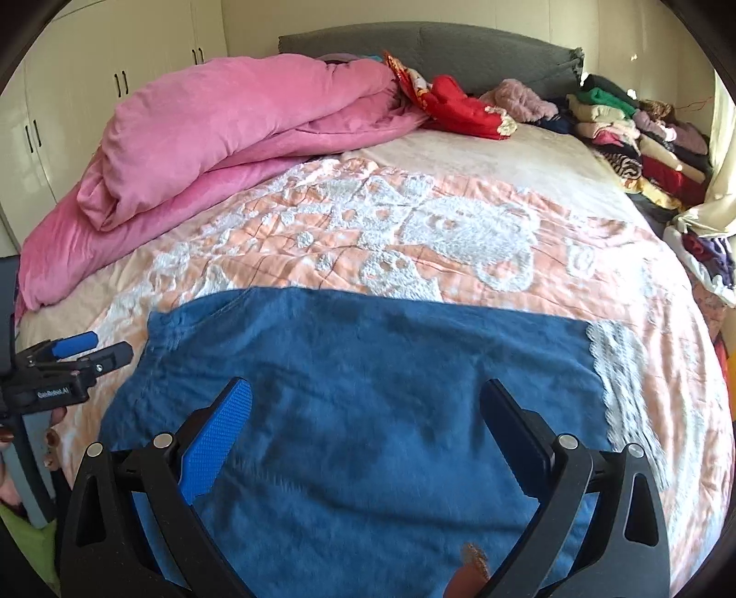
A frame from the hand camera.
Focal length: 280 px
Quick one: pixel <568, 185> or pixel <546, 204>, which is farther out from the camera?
pixel <568, 185>
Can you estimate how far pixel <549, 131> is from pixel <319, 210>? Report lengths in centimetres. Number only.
129.9
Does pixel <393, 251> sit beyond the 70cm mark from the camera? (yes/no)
no
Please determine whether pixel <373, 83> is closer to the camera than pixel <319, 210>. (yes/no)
no
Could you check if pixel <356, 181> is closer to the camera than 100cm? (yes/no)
yes
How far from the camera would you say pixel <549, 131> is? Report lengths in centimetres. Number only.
95.5
